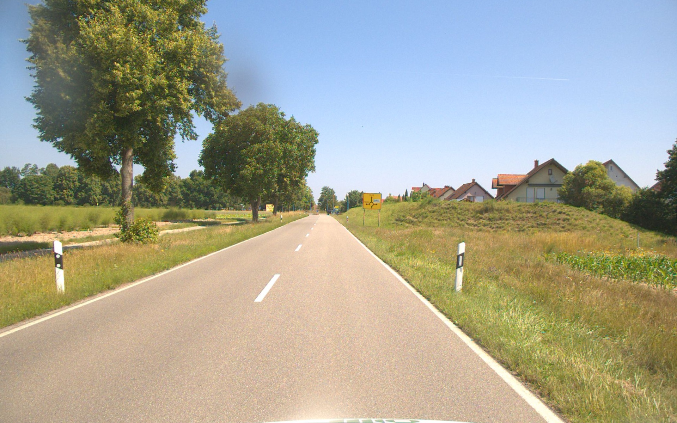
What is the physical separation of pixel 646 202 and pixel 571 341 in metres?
53.1

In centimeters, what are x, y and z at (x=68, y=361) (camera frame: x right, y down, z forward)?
(-278, 148, 575)

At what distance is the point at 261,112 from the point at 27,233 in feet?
97.7

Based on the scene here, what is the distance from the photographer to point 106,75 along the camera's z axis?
1758 centimetres

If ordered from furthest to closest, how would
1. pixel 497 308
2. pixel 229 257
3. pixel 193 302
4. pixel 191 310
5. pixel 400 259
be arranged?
1. pixel 229 257
2. pixel 400 259
3. pixel 193 302
4. pixel 191 310
5. pixel 497 308

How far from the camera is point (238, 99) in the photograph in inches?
889

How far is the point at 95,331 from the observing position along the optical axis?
23.4 feet

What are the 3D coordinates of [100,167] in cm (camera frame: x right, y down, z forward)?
(-953, -150, 2230)

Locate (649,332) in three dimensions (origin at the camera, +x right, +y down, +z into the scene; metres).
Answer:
(3.74, 1.45, 6.97)

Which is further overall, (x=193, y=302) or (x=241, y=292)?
(x=241, y=292)

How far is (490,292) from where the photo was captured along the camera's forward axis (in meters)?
9.80

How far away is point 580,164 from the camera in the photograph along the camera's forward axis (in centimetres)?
5681

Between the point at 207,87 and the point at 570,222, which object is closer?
the point at 207,87

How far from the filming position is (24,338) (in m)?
6.87

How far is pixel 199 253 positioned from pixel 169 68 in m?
5.88

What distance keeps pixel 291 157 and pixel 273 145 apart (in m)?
3.09

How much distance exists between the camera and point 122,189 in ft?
70.0

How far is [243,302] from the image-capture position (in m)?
9.26

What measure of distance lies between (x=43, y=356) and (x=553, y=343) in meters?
5.55

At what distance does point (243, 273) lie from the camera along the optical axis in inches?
546

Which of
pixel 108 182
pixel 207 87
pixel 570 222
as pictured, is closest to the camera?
pixel 207 87

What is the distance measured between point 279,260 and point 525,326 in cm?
1079

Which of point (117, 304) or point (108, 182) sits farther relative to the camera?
point (108, 182)
